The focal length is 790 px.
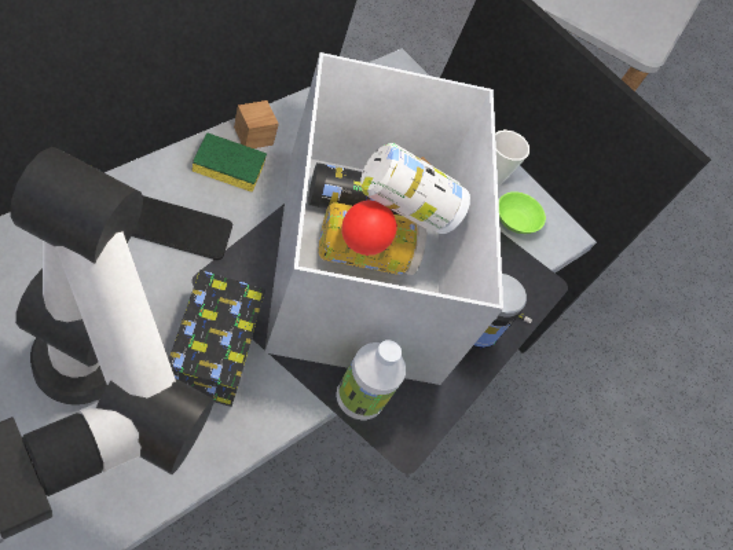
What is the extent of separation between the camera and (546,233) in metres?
1.38

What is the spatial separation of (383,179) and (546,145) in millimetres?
689

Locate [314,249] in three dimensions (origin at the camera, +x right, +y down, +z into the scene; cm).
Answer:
(-8.1, -4.0, 123.1)

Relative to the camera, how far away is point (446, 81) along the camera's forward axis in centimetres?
118.6

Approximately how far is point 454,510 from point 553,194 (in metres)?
0.70

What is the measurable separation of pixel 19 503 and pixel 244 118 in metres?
0.74

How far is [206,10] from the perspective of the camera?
1321 millimetres

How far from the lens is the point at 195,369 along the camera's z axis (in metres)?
1.00

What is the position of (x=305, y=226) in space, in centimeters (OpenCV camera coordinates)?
(-9.6, -7.7, 125.1)

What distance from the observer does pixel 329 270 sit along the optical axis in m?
1.22

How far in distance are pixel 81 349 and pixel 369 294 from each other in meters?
0.35

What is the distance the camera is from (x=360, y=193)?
1237mm

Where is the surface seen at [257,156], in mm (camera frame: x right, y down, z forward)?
(-175, -192, 1272)

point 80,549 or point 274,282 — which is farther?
point 274,282

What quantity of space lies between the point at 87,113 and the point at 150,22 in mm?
190

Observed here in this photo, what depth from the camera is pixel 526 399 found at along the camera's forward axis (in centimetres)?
191.3

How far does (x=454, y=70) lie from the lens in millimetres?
1746

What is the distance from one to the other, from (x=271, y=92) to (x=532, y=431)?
96.4 centimetres

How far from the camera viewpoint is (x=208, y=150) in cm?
125.2
